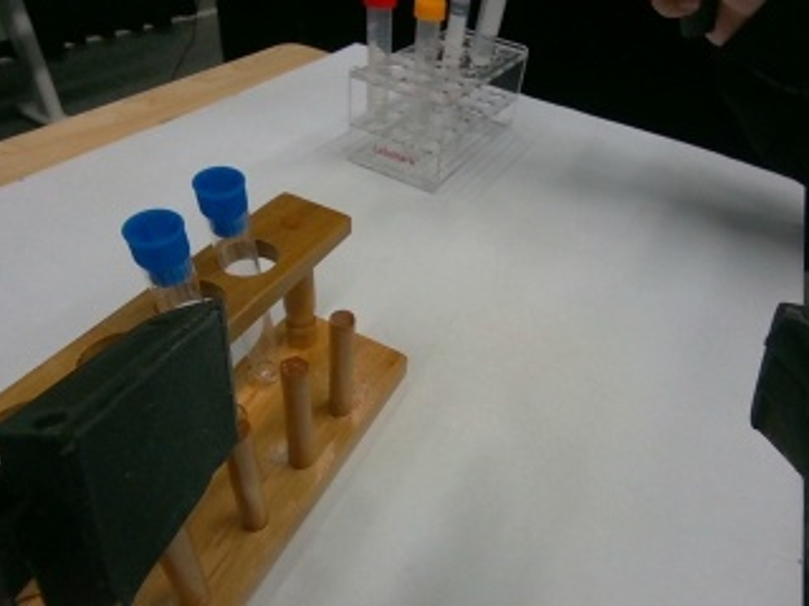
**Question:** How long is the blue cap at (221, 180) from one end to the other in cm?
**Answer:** around 2.2 cm

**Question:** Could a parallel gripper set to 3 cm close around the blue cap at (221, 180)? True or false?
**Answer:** true

